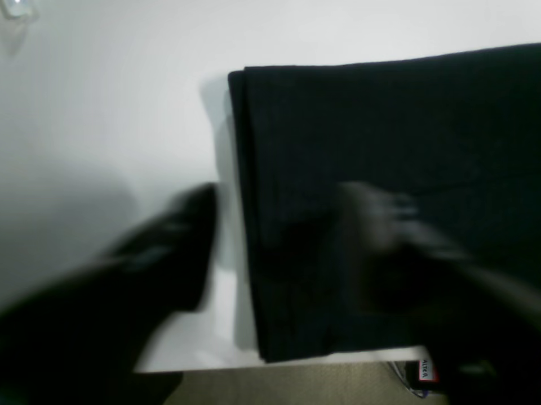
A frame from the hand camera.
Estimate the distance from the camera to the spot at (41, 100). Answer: 200 mm
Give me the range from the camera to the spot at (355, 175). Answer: 152 mm
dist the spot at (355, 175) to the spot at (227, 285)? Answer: 104 mm
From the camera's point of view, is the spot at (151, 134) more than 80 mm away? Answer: yes
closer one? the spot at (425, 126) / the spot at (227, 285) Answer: the spot at (425, 126)
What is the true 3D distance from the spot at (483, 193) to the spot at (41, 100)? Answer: 262 mm
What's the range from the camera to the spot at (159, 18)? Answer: 191 mm
